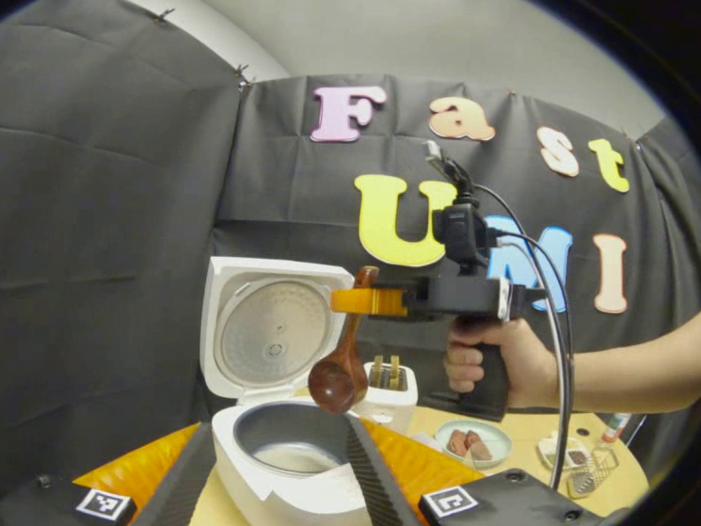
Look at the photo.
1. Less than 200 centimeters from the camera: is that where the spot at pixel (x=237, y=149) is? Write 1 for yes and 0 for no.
1
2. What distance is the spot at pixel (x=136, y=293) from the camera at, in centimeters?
About 70.3 centimeters.
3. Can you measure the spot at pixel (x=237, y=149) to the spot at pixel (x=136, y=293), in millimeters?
About 803 millimeters.
